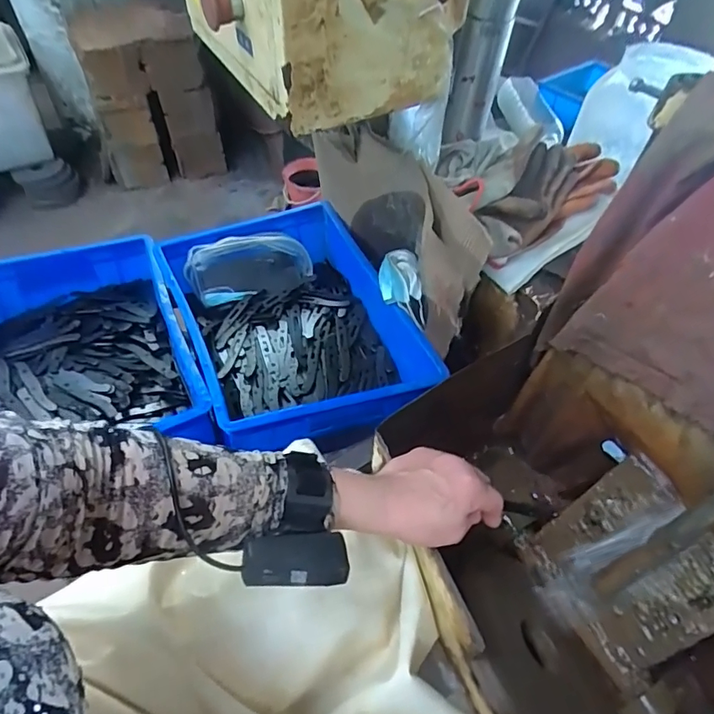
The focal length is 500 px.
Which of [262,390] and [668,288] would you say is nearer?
[668,288]

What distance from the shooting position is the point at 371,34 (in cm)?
46.8

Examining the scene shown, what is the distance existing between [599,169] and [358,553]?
533 millimetres

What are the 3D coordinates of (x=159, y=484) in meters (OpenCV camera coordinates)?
(-0.125, 0.080, 0.314)

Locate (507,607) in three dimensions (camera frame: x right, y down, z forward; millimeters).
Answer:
(171, 284, 565)

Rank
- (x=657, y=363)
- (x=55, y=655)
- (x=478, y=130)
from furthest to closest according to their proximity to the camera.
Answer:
(x=478, y=130) > (x=657, y=363) > (x=55, y=655)

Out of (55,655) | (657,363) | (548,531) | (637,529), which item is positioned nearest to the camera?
(55,655)

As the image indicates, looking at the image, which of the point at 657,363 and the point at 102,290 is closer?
the point at 657,363

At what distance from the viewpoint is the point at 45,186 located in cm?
179.8

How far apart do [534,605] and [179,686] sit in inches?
14.74

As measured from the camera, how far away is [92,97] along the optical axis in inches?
72.49

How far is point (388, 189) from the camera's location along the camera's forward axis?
0.678m

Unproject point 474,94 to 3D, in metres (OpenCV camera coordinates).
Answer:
(0.153, -0.343, 0.650)

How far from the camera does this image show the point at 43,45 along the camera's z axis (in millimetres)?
1787

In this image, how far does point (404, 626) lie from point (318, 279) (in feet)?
1.897

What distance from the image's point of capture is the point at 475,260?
551mm

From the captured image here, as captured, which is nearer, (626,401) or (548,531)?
(626,401)

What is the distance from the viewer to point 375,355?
768 millimetres

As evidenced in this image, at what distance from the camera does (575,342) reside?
0.496 m

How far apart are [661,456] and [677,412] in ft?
0.194

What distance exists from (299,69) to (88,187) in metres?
1.958

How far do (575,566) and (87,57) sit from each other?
2085 mm

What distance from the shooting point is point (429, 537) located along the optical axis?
1.317 ft
